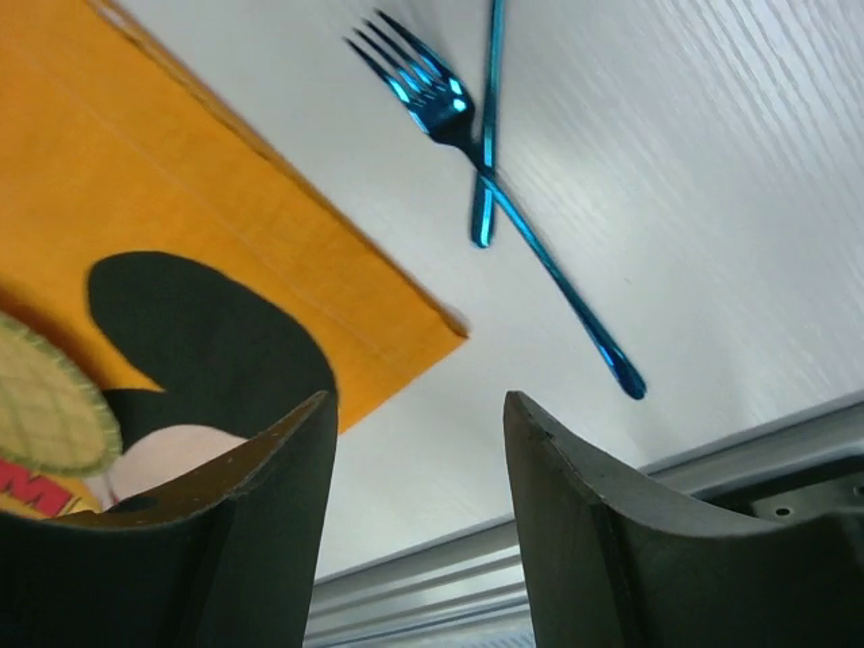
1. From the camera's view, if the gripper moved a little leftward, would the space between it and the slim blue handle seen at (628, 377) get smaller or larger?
Larger
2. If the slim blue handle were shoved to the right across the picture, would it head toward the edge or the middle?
The edge
